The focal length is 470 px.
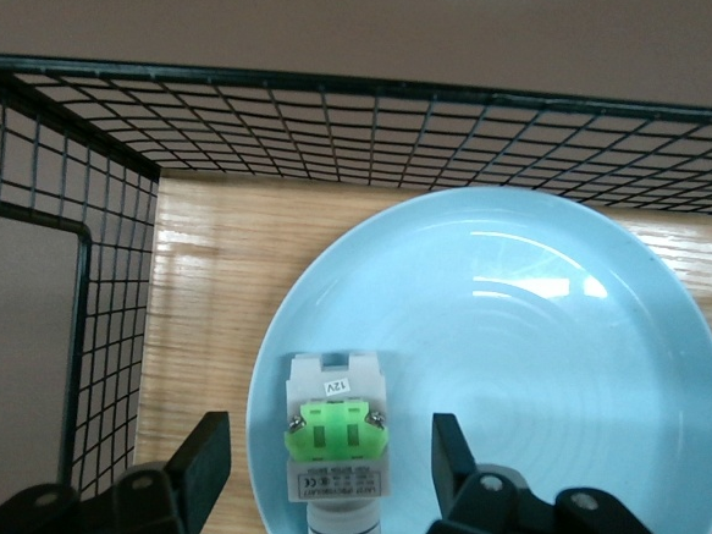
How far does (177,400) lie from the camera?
19.8 centimetres

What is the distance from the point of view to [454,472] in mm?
121

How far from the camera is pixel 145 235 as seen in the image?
0.661 feet

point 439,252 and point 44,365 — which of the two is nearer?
point 439,252

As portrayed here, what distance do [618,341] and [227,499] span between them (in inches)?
6.93

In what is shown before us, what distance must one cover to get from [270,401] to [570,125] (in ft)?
0.451

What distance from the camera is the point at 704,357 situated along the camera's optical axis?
18.4cm

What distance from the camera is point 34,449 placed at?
35.2cm

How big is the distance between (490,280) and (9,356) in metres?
0.360

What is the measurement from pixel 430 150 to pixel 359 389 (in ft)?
0.296

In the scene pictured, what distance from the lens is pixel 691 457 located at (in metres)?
0.186

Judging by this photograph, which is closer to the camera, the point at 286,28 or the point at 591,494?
the point at 591,494

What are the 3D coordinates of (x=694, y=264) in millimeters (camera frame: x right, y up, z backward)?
(146, 1, -202)

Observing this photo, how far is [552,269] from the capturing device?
7.71 inches

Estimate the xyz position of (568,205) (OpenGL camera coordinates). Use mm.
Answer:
(82, 23, -181)

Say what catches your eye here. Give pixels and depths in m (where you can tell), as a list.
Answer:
- red button (335, 450): 0.167 m
- mesh walls (331, 125)
- plate (540, 362): 0.196 m

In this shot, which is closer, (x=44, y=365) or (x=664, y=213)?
(x=664, y=213)

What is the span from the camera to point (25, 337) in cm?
35.5
